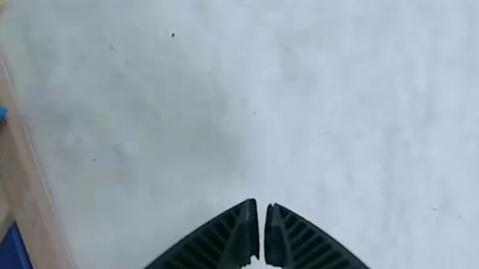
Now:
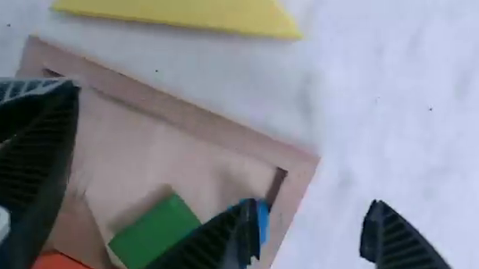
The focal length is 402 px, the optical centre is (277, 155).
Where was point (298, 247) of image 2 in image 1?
[109, 236]
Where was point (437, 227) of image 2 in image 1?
[248, 168]
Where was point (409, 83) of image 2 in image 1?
[140, 13]
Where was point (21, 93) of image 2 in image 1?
out of view
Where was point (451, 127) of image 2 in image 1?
[211, 49]
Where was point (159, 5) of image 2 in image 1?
out of view
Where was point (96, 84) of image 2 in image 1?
out of view
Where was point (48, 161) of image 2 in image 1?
out of view
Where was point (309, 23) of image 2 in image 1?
out of view
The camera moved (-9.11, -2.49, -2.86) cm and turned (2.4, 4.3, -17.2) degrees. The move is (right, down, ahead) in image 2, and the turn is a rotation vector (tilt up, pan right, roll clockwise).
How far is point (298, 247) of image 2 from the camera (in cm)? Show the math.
Same point in image 1: (109, 236)
Lens distortion: small
With the camera's turn undone = (109, 236) rotated by (-2.4, -4.3, 17.2) degrees = (51, 196)
Shift in x = 51 - 298 = -247 px
Pixels from centre = 51 - 277 = -226 px
Depth = (focal length * move right - pixels from centre * move ahead) / shift = (402 * (-9.11) - (-226) * (-2.86)) / (-247) = (-3662.22 - 646.36) / (-247) = -4308.58 / (-247) = 17.4 cm
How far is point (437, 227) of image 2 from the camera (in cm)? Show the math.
Same point in image 1: (248, 168)
Lens distortion: small
With the camera's turn undone = (248, 168) rotated by (-2.4, -4.3, 17.2) degrees = (213, 171)
Shift in x = 213 - 437 = -224 px
Pixels from centre = 213 - 277 = -64 px
Depth = (focal length * move right - pixels from centre * move ahead) / shift = (402 * (-9.11) - (-64) * (-2.86)) / (-224) = (-3662.22 - 183.04) / (-224) = -3845.26 / (-224) = 17.2 cm
